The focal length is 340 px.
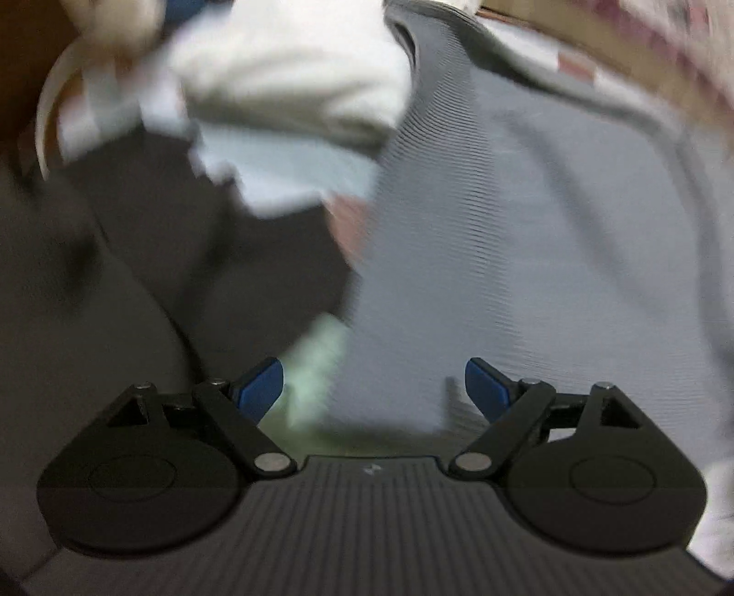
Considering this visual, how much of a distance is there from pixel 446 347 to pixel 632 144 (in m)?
0.31

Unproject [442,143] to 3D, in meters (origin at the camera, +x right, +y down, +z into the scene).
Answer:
(0.053, -0.108, 0.234)

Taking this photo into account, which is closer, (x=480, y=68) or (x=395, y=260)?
(x=395, y=260)

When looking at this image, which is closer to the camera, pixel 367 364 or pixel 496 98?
pixel 367 364

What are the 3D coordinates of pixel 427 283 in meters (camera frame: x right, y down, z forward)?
(0.032, -0.004, 0.195)

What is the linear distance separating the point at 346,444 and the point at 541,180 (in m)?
0.23

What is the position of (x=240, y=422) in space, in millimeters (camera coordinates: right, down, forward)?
(-33, 34, 78)

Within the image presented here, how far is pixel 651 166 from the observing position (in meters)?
0.25

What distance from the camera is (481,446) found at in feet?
0.22

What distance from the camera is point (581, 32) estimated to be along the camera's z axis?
36.3 centimetres

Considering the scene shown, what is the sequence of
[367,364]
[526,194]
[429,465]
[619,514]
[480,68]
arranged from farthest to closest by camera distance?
[480,68]
[526,194]
[367,364]
[429,465]
[619,514]

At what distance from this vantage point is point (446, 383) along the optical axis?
0.17m

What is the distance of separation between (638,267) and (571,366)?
0.371 ft

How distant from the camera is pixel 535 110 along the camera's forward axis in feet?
0.85

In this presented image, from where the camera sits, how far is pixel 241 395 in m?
0.10

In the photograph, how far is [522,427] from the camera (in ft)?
0.24

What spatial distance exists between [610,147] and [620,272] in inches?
5.63

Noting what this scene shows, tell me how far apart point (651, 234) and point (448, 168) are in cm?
19.1

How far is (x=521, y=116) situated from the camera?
25.4 centimetres

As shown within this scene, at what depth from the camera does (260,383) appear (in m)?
0.11

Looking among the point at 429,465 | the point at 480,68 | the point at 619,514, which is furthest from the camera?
the point at 480,68

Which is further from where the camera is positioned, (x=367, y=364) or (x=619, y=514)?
(x=367, y=364)

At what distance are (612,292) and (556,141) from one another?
13.9 cm
